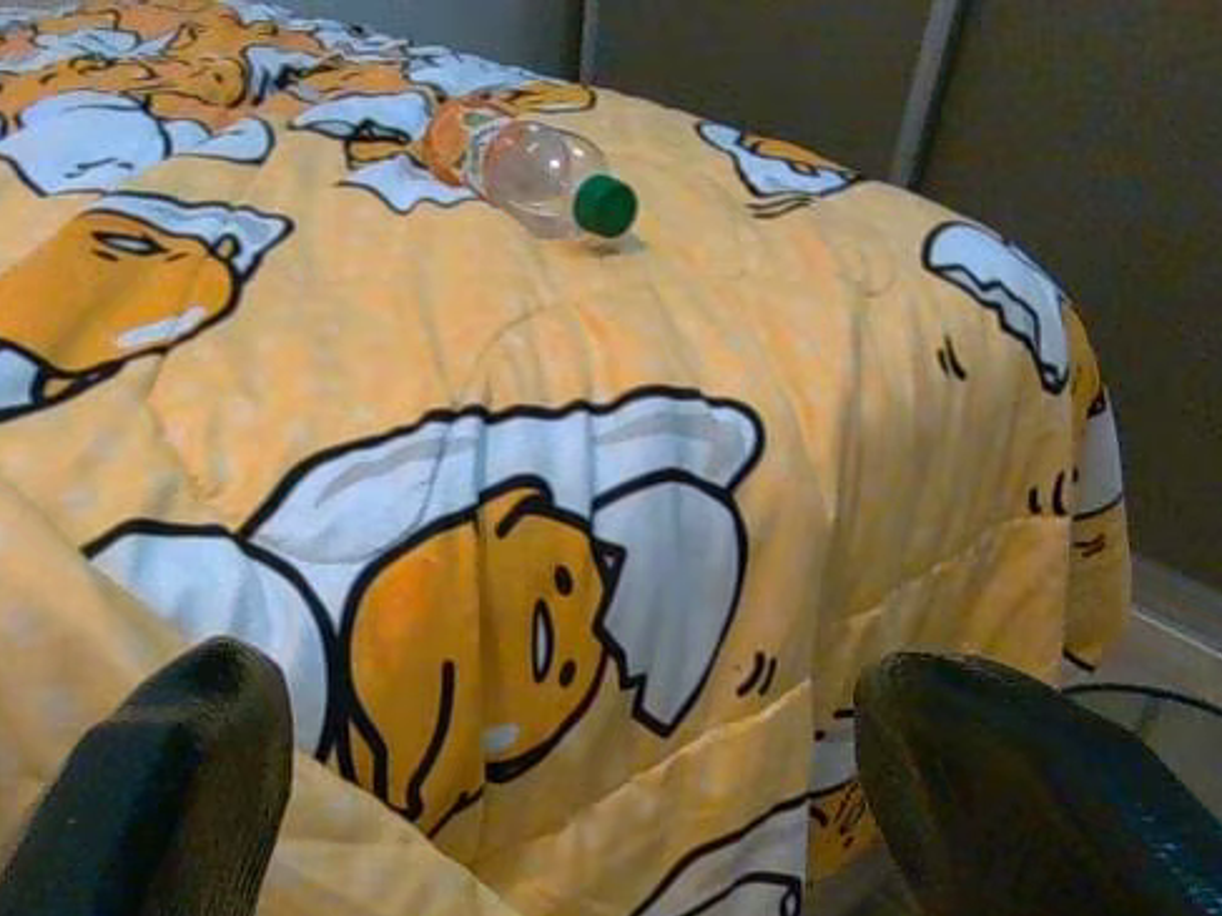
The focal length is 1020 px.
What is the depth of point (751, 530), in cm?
45.8
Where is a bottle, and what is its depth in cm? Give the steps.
Position in the image: (538, 171)
Edge pixels: (512, 211), (554, 128)
Apparent span = √((554 - 512)² + (211 - 128)²) = 93 px
Actual span ≈ 5.1 cm
Depth = focal length × actual span / apparent span = 1020 × 5.1 / 93 = 55.9 cm
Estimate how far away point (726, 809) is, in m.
0.48
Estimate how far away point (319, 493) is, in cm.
38.2
